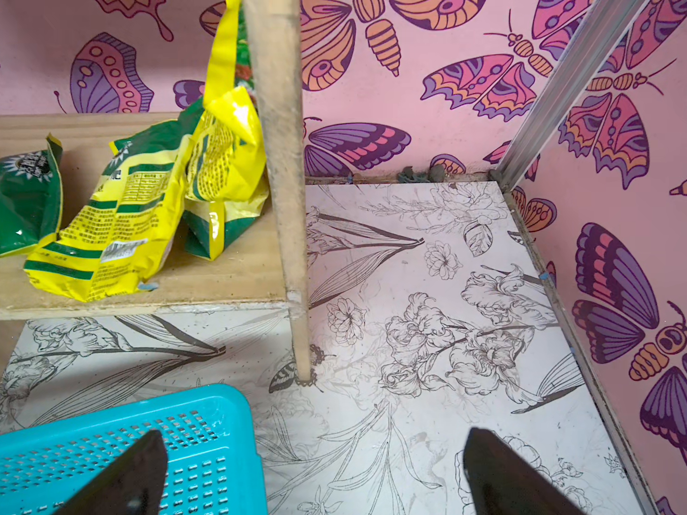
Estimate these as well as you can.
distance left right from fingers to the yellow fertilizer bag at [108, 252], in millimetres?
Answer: The horizontal offset in the image from the tool tip to the yellow fertilizer bag at [108, 252] is 131 mm to the left.
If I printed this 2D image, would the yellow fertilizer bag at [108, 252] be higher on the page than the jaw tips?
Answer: Yes.
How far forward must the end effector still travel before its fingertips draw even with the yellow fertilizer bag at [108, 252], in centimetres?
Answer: Along where the gripper points, the separation between its tips and the yellow fertilizer bag at [108, 252] is 11 cm.
